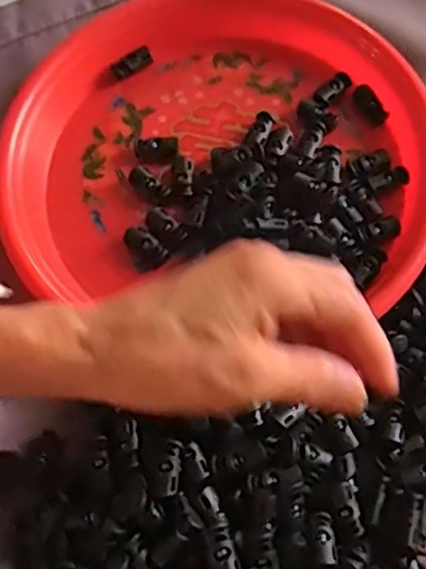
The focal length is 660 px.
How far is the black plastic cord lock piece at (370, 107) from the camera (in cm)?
42.3
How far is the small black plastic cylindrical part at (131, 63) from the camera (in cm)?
43.5
